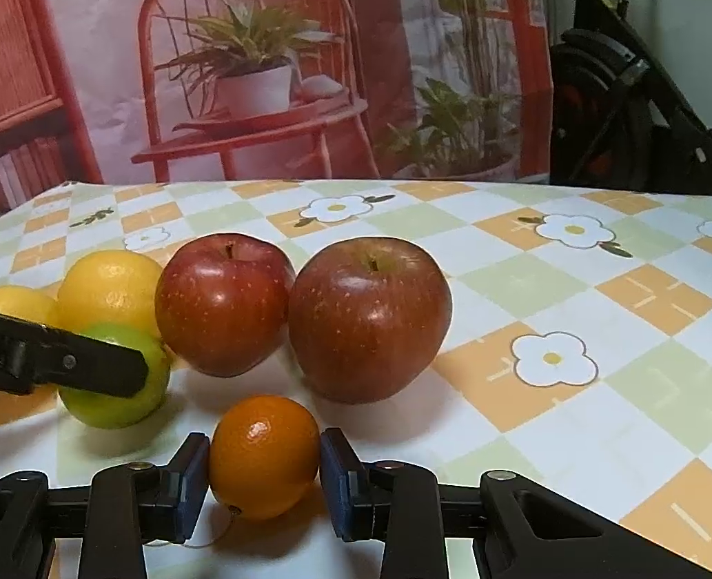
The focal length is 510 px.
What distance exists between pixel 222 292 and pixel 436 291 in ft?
0.27

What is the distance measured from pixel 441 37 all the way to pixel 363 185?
72.5cm

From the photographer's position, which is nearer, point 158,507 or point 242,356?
point 158,507

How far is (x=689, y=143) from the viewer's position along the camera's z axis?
2.709ft

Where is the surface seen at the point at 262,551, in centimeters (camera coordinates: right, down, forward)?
(-2.8, 8.4, 14.8)

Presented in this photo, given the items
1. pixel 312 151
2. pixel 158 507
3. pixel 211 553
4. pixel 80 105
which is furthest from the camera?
pixel 312 151

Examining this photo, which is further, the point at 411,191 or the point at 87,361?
the point at 411,191

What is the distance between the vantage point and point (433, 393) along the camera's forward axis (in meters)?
0.21

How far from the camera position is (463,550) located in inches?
5.17

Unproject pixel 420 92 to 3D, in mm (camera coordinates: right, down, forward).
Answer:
(146, -414, 1028)

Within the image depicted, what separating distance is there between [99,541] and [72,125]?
2.941 ft

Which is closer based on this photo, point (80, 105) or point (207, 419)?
point (207, 419)

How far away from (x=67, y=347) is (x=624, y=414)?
21.0cm

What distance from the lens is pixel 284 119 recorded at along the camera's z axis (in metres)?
0.94

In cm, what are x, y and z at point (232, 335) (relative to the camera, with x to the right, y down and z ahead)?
(-4.9, 1.8, 19.9)

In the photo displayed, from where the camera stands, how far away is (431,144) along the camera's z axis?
1.09 metres

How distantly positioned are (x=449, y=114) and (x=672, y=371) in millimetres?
973

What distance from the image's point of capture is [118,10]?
0.72m

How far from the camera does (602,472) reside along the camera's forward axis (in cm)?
16.0

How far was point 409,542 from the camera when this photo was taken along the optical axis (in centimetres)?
7.1

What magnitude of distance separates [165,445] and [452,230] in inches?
9.13

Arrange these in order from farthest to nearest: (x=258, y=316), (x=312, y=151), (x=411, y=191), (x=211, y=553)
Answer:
(x=312, y=151)
(x=411, y=191)
(x=258, y=316)
(x=211, y=553)

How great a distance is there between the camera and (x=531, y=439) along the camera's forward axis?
0.18 metres
